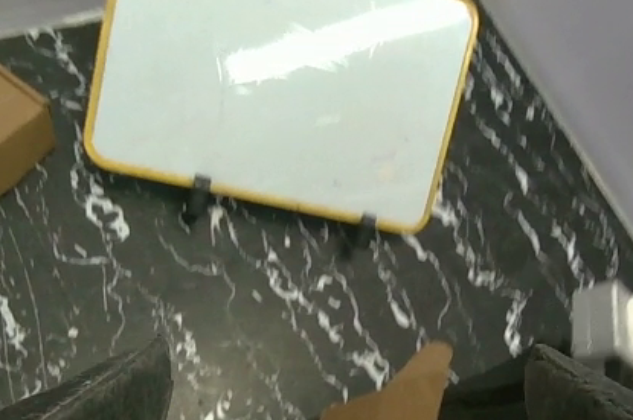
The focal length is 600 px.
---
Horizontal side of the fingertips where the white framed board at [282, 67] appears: left
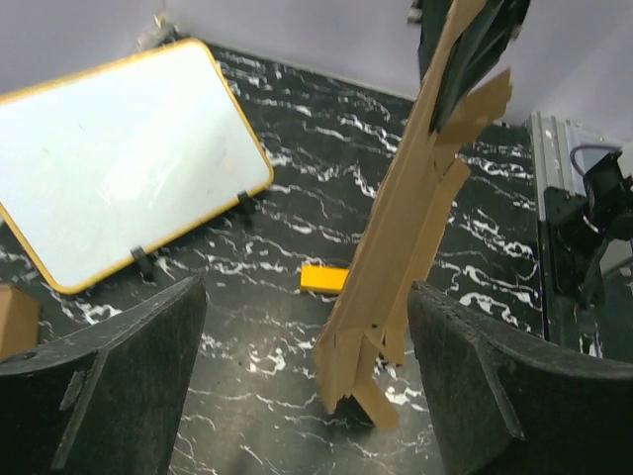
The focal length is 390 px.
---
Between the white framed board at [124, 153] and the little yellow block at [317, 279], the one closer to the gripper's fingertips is the little yellow block.
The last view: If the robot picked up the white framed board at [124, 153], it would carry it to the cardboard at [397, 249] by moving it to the right in the frame.
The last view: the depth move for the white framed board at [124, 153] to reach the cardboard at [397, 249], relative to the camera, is closer
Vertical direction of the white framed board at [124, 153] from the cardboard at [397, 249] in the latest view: up
